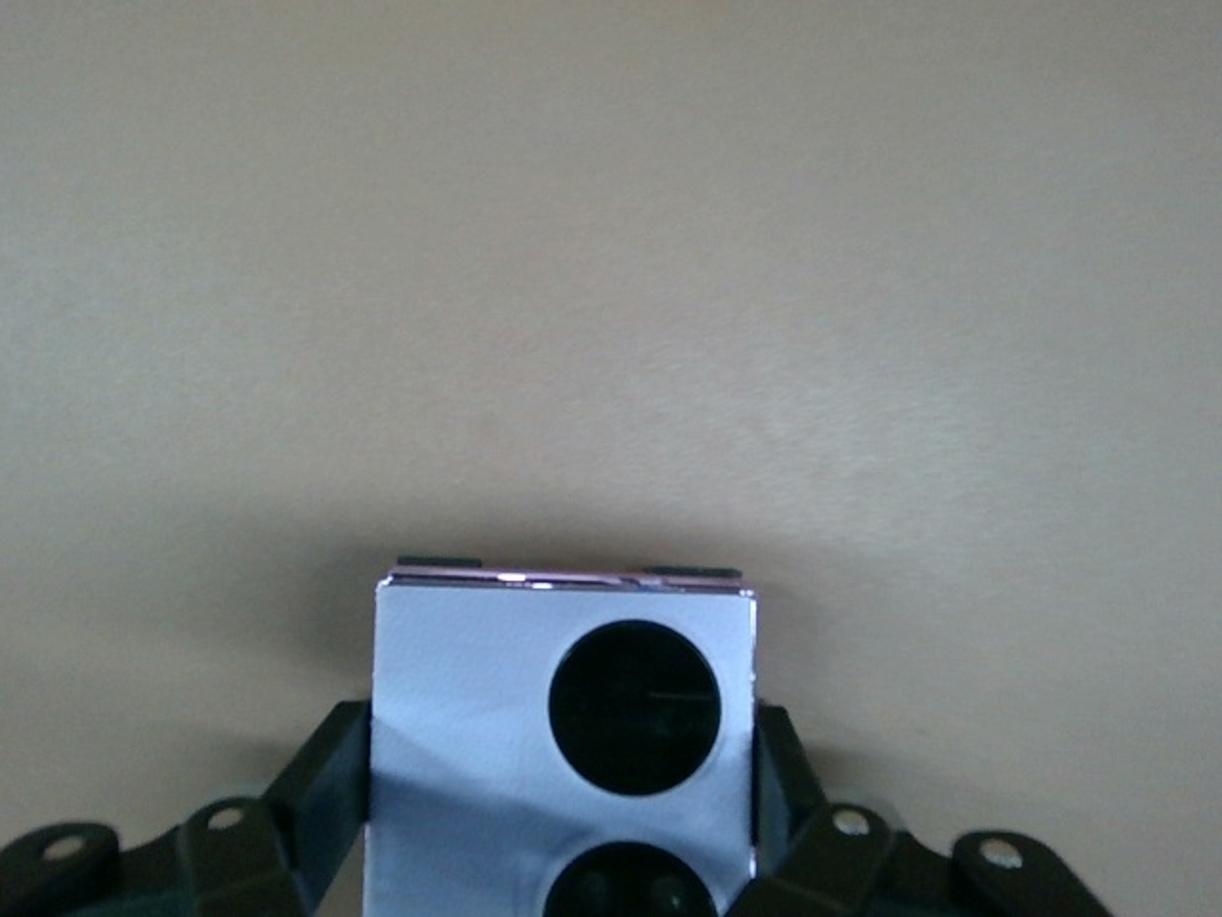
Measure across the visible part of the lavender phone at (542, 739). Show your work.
Real size: about 7.3 cm
Edge pixels: (372, 739), (750, 741)
Apparent size = sqrt((750 - 372)^2 + (741 - 739)^2) = 378 px
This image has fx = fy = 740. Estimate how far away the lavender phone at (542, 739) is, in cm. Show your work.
Distance = focal length * real size / apparent size = 740 * 7.3 / 378 = 14.3 cm
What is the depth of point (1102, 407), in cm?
15.7
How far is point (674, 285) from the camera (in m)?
0.165
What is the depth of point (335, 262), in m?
0.171
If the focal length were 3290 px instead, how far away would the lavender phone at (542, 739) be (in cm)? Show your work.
Distance = focal length * real size / apparent size = 3290 * 7.3 / 378 = 63.5 cm
